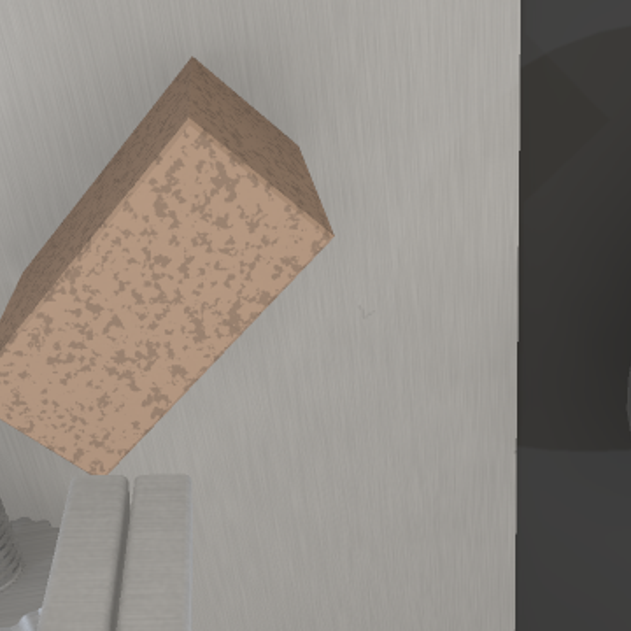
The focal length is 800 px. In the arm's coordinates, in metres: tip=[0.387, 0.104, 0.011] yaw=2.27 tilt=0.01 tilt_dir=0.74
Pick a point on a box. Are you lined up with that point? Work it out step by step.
Box: pixel (151, 274)
Where the gripper would land: (154, 315)
Gap right in the image ≈ 0.000 m
Gap up in the image ≈ 0.009 m
Image right, in the arm's axes = (cos(yaw), sin(yaw)) = (cos(2.27), sin(2.27)) = (-0.644, 0.765)
Image up, in the arm's axes = (-sin(yaw), cos(yaw)) = (-0.765, -0.644)
Move = gap right * image right + gap up * image up = 0.000 * (-0.644, 0.765) + 0.009 * (-0.765, -0.644) = (-0.007, -0.006) m
Target = tip + move = (0.387, 0.104) + (-0.007, -0.006) = (0.380, 0.098) m
Length of the move = sqrt((-0.007)^2 + (-0.006)^2) = 0.009 m
Lined up (within 0.02 m)? 0.009 < 0.02, so yes
